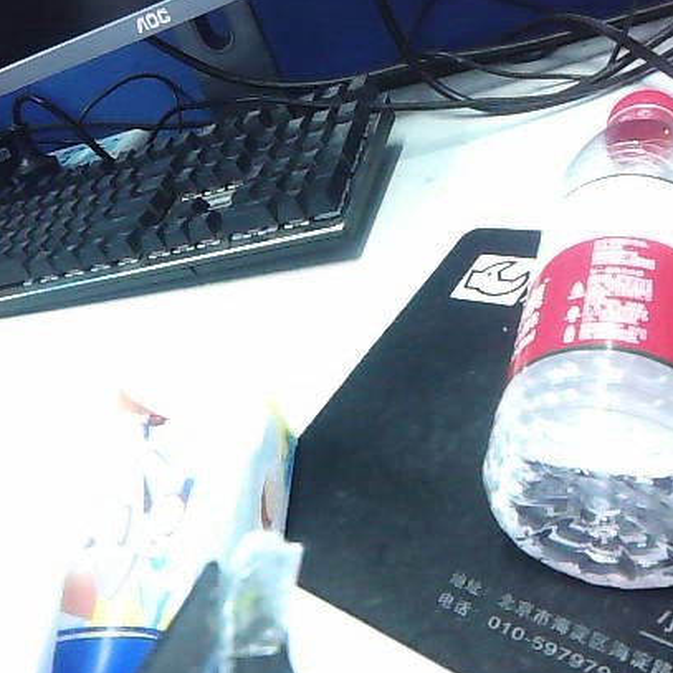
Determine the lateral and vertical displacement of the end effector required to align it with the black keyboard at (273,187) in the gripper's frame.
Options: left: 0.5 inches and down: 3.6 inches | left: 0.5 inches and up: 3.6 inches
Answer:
left: 0.5 inches and down: 3.6 inches
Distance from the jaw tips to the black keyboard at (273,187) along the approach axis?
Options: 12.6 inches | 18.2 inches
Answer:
12.6 inches
